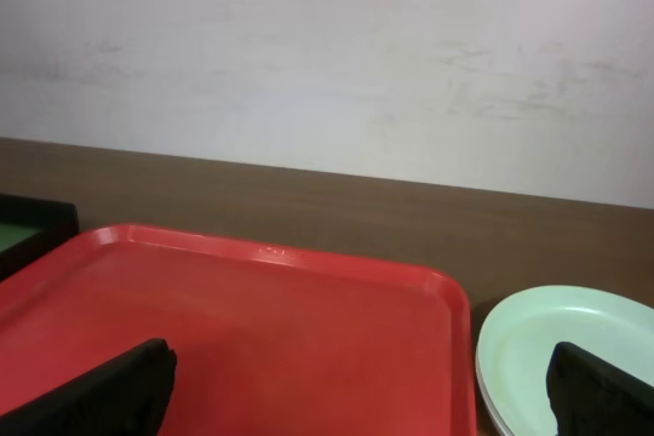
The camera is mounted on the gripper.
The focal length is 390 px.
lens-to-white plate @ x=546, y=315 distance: 35.4 centimeters
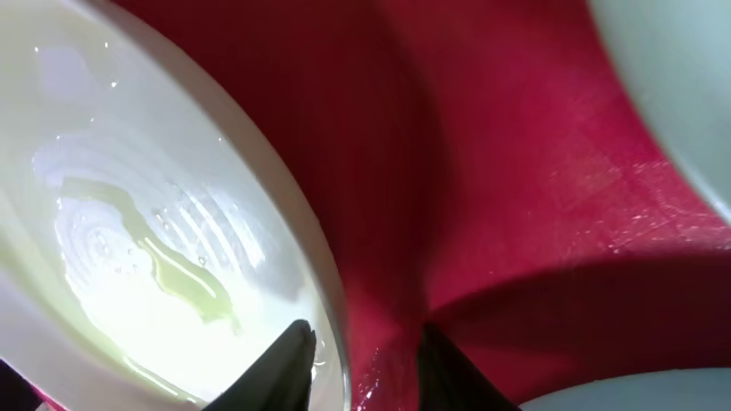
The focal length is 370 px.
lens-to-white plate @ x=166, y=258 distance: 11.1 centimeters
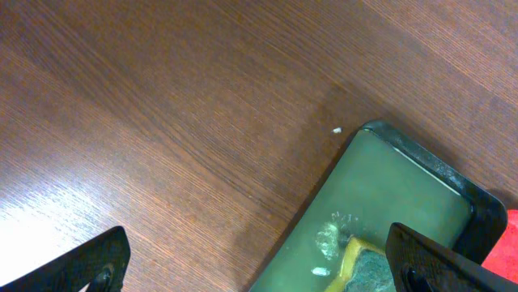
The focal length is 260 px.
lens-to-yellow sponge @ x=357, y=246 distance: 29.2 centimeters
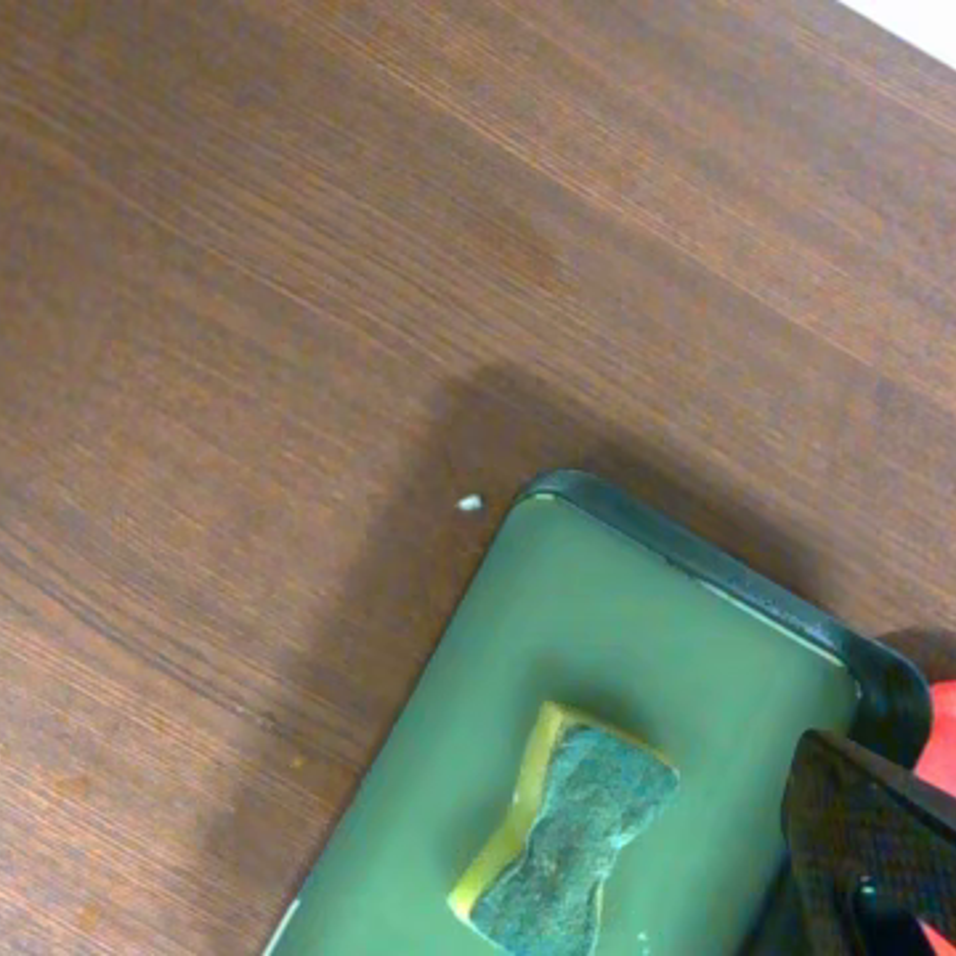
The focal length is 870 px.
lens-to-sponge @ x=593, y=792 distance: 33.9 centimeters
